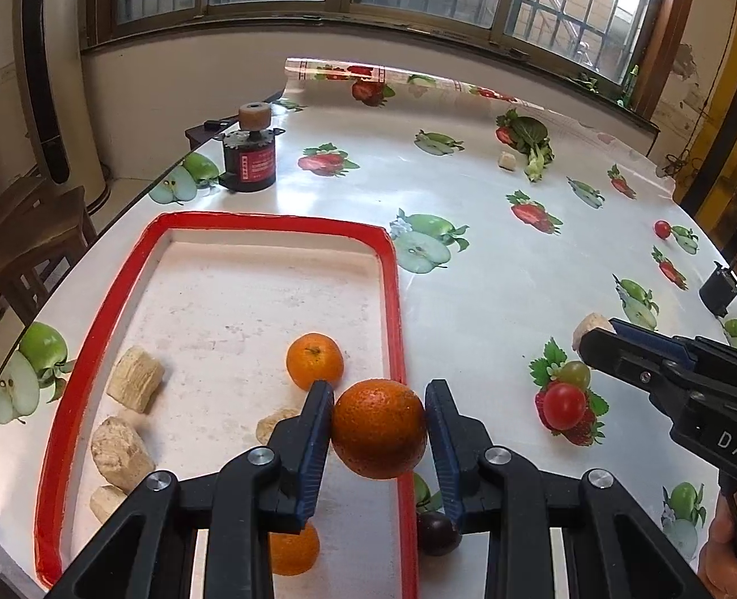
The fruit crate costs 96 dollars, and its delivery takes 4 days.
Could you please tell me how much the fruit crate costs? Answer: 96 dollars
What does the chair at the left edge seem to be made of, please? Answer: Dark brown wood
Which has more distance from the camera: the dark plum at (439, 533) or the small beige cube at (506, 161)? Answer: the small beige cube
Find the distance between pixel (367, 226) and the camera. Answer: 0.281 m
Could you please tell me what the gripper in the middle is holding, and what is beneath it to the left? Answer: The gripper is holding an orange fruit, with a red-rimmed white tray beneath it to the left.
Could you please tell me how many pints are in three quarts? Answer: There are six pints in three quarts.
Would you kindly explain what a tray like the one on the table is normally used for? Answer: A tray is normally used for holding or carrying items such as food.
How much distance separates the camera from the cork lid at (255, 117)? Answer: 0.295 m
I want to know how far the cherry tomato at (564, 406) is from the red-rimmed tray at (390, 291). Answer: 0.147 m
